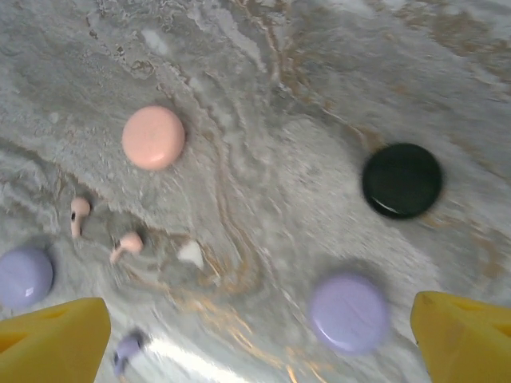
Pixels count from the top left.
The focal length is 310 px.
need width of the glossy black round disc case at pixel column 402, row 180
Roughly 4.6 cm.
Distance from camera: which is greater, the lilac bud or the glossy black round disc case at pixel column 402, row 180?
The lilac bud.
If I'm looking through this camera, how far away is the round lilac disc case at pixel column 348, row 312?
Roughly 18.9 cm.
